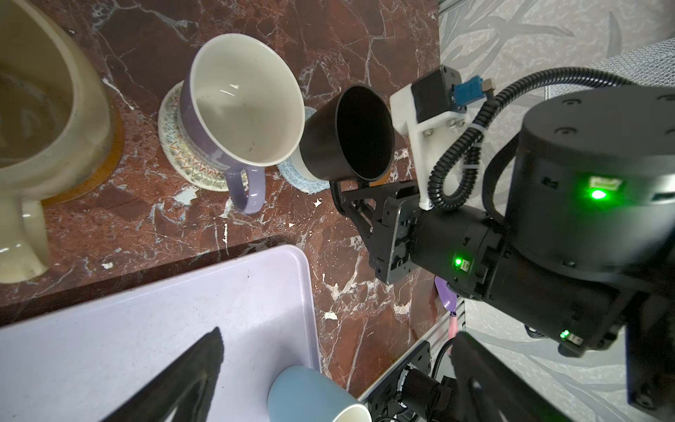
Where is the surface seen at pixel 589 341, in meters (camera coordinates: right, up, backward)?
(0.127, -0.062, -0.118)

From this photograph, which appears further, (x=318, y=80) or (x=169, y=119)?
(x=318, y=80)

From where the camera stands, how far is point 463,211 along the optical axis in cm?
17.1

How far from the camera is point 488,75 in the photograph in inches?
22.33

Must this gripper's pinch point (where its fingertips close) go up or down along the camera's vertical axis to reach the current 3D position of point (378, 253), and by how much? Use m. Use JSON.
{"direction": "up", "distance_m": 0.019}

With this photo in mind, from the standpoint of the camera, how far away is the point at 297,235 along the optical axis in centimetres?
31.0

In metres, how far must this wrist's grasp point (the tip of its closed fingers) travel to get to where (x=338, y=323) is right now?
0.29

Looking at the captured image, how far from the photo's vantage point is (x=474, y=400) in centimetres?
8.2

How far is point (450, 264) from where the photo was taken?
0.17m

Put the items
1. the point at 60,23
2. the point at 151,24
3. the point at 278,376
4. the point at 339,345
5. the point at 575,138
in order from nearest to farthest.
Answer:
1. the point at 575,138
2. the point at 60,23
3. the point at 151,24
4. the point at 278,376
5. the point at 339,345

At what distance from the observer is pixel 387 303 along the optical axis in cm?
44.3

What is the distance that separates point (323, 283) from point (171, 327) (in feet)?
0.59

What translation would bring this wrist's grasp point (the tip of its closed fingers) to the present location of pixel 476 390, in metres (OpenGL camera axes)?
(0.048, -0.007, 0.015)

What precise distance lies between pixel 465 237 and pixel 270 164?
14.9 centimetres

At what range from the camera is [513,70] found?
532 mm

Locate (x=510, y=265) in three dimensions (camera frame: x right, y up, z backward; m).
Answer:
(0.103, -0.030, -0.139)

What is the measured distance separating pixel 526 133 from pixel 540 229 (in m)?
0.04

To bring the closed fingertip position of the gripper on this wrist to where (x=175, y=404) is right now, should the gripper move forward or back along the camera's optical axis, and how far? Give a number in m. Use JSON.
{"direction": "back", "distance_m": 0.026}

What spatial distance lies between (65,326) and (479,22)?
836mm

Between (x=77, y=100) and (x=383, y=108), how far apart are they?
232mm

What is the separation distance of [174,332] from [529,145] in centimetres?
29.3

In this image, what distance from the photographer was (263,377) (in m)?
0.28

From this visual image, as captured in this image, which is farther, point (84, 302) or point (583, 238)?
point (84, 302)

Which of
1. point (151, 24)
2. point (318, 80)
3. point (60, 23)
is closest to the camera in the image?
point (60, 23)

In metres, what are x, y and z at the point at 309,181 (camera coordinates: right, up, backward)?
(-0.035, 0.035, -0.314)

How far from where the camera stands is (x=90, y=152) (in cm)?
12.9

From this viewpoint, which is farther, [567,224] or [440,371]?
[440,371]
